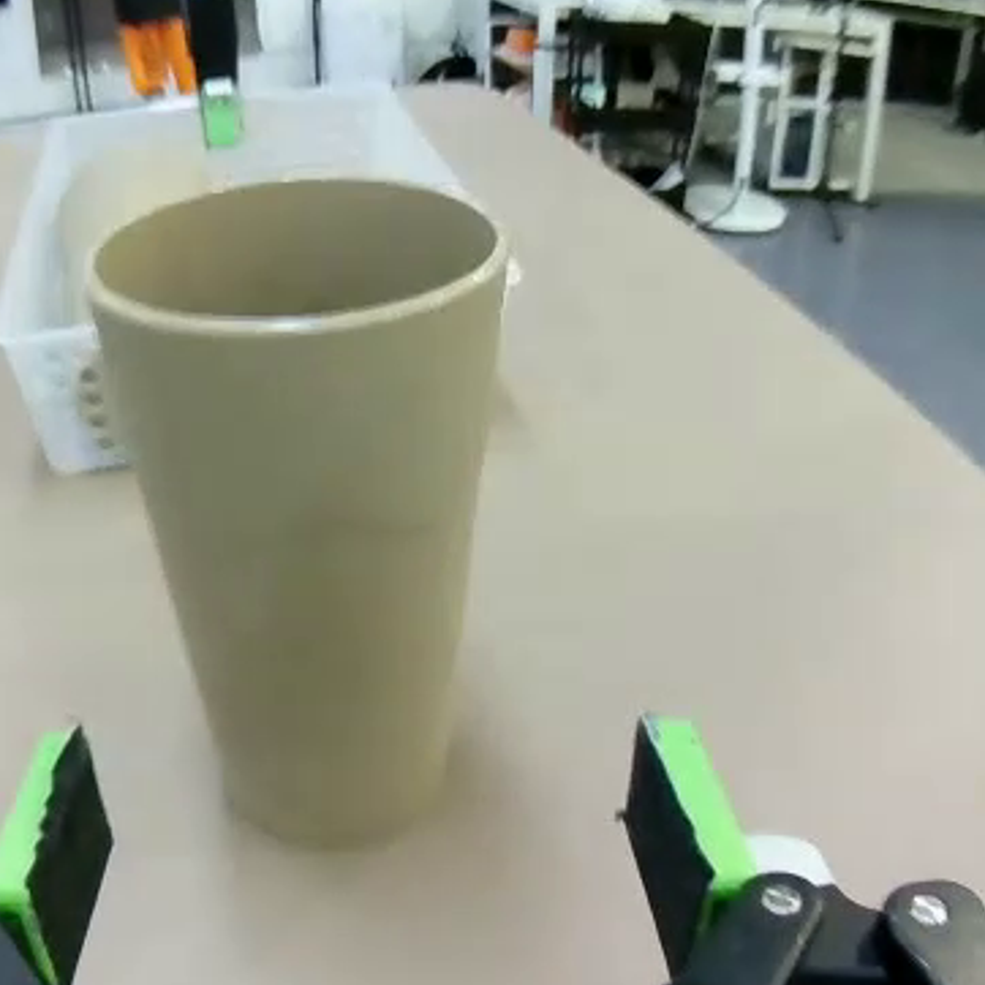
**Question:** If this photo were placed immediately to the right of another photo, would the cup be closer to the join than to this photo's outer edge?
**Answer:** yes

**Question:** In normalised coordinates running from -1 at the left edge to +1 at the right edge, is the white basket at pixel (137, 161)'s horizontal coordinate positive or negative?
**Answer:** negative

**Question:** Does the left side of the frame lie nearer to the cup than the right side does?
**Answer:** yes

